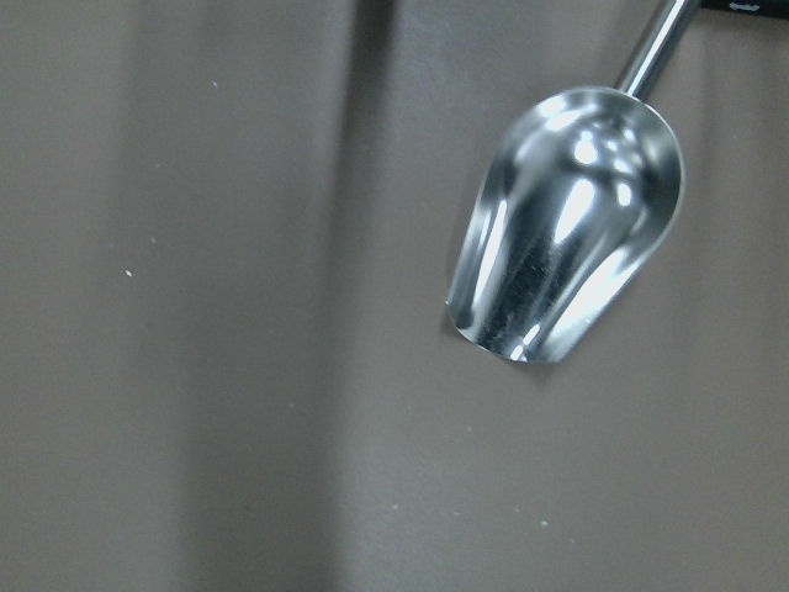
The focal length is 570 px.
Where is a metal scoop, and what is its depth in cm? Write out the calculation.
Location: (580, 200)
Endpoints: (505, 135), (674, 212)
Size in pixels = √((674 − 505)² + (212 − 135)²) = 186 px
True size ≈ 9.6 cm
Depth = focal length × true size / size in pixels = 570 × 9.6 / 186 = 29.4 cm
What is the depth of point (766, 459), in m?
0.33
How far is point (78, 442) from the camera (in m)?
0.32
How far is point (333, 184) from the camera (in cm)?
32.5
